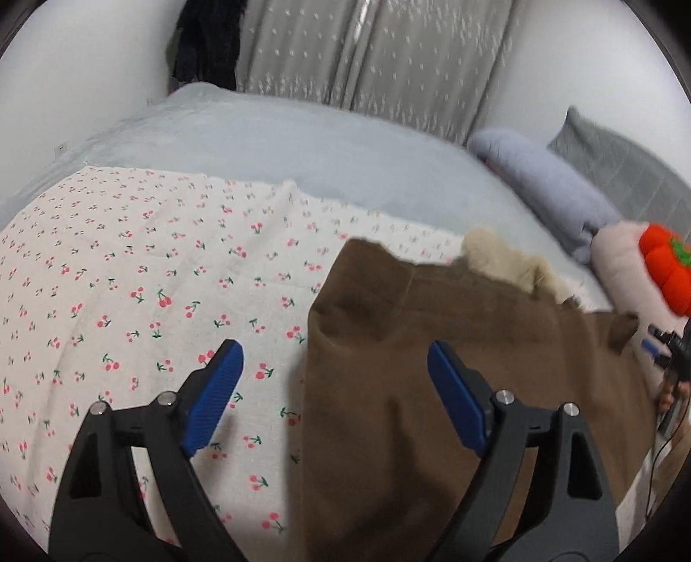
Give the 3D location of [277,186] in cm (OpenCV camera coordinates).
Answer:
(-7.7, -12.7, 33.9)

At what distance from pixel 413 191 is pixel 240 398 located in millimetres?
455

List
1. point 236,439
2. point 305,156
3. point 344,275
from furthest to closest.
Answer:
point 305,156, point 344,275, point 236,439

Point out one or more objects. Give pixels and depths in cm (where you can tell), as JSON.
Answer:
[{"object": "cherry-print cloth", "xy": [151, 268], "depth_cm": 19.0}, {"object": "pale blue blanket", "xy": [302, 143], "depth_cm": 50.8}, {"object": "large brown garment", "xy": [457, 343]}, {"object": "orange pumpkin plush", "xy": [667, 273]}, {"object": "grey quilt", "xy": [622, 173]}]

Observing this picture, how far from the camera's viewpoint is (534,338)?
0.18 meters

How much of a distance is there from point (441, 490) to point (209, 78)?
2.31 metres

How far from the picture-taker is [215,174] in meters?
0.33

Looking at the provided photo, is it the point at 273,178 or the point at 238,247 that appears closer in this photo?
the point at 238,247

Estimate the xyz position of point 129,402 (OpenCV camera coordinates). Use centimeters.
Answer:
(-12.8, 7.7, 11.6)

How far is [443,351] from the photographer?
0.10 m

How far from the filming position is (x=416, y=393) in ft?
0.46

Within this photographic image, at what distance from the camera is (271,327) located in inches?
7.36

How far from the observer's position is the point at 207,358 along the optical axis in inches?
6.23

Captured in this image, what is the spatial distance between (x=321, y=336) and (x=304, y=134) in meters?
0.56

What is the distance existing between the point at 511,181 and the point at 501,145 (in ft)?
0.59

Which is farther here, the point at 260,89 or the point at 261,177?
the point at 260,89

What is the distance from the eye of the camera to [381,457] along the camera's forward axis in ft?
0.36

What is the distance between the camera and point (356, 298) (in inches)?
6.62
